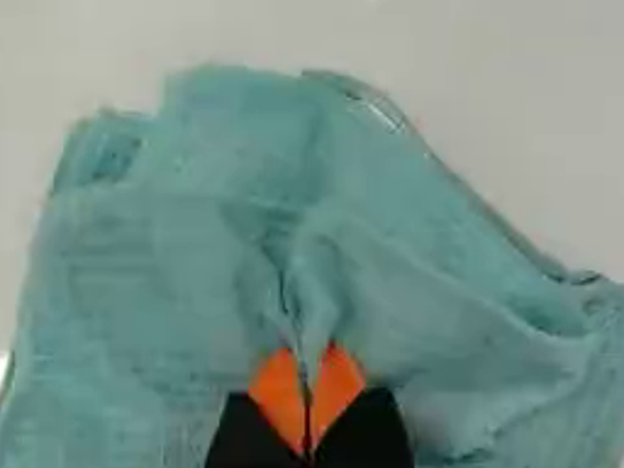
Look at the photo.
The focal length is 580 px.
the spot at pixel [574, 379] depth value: 180 millimeters
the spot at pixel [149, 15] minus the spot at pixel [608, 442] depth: 68 millimeters
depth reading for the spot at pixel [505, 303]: 185 millimeters
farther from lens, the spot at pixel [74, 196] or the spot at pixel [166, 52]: the spot at pixel [166, 52]
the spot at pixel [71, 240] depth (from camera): 184 millimeters
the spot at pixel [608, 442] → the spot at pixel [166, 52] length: 218 millimeters
